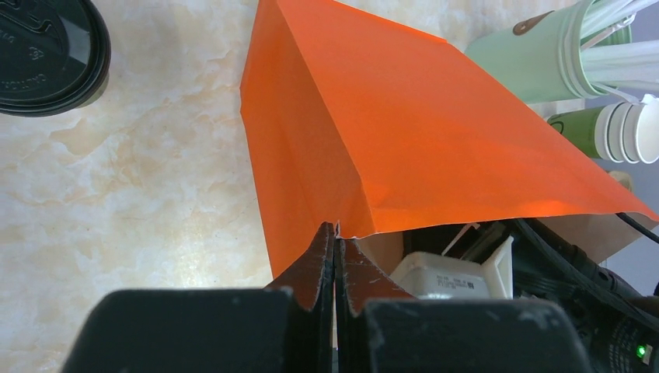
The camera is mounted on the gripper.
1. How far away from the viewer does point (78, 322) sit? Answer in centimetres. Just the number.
30.9
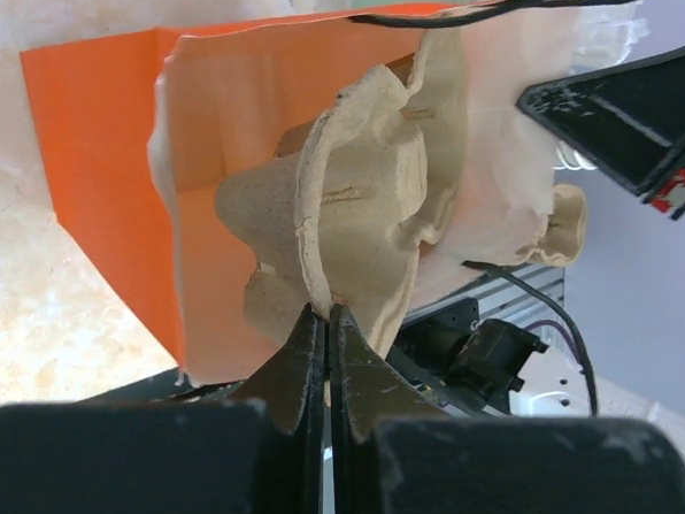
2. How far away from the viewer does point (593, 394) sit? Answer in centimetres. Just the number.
43.8
